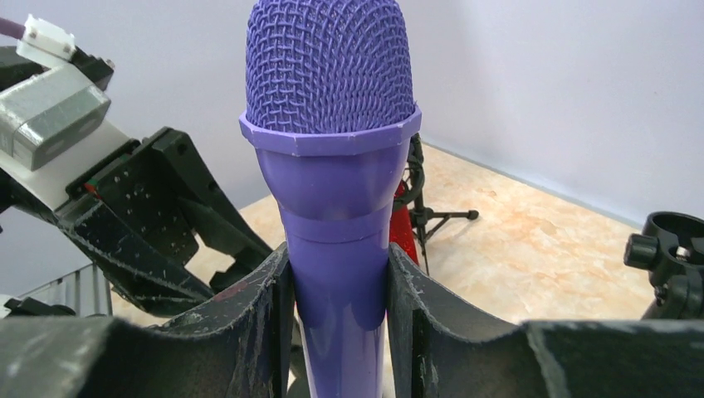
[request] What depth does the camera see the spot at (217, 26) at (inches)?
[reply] roughly 25.6 inches
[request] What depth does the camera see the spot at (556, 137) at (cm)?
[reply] roughly 60.5 centimeters
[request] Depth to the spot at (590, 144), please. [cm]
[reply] roughly 56.1 centimeters
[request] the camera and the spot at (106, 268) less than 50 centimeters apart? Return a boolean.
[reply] true
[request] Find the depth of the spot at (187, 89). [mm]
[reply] roughly 665 millimeters
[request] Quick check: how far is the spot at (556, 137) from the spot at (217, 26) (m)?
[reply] roughly 0.632 meters
